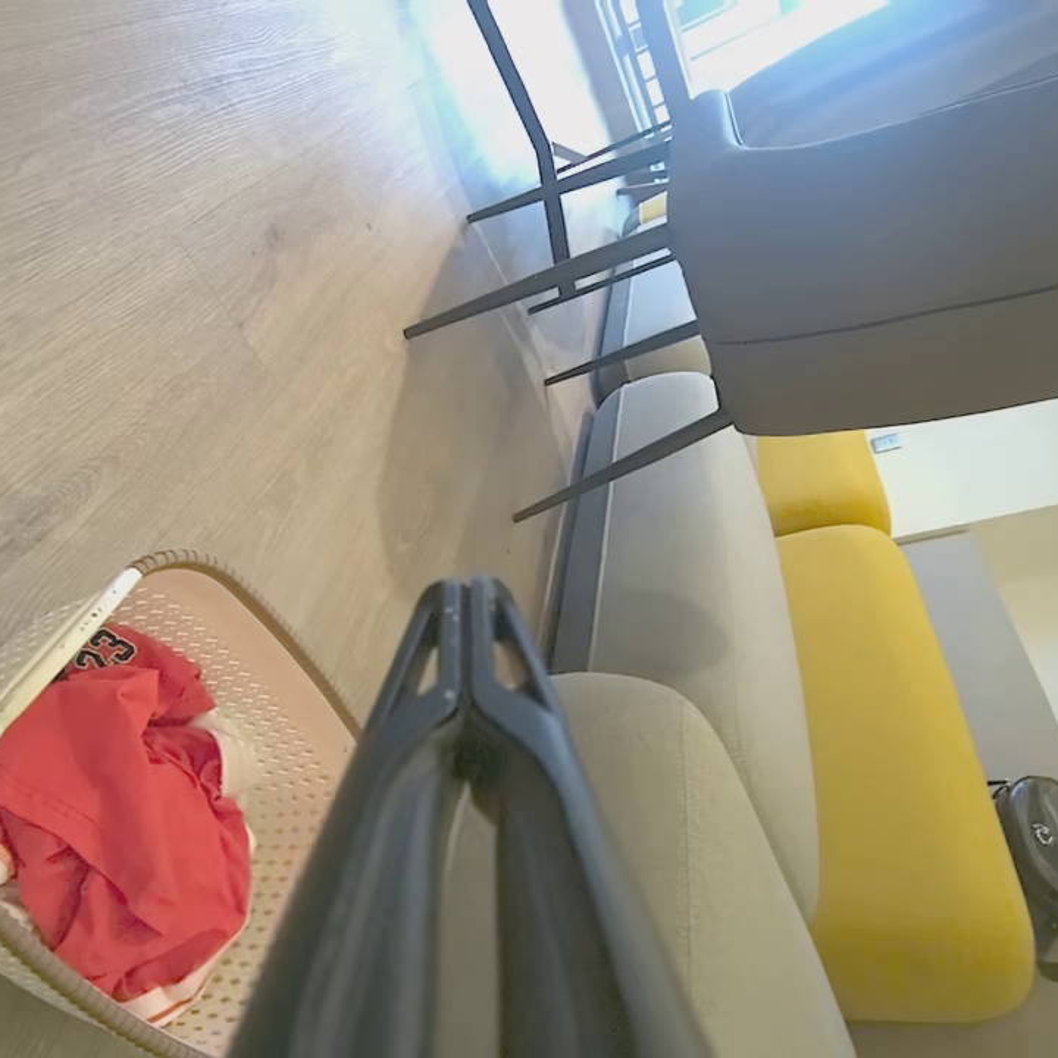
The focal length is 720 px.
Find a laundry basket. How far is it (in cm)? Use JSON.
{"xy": [177, 597], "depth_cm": 47.3}
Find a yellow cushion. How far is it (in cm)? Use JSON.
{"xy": [922, 920], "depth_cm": 122.0}
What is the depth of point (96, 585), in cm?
53.9
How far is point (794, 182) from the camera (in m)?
0.864
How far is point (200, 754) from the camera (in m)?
0.521
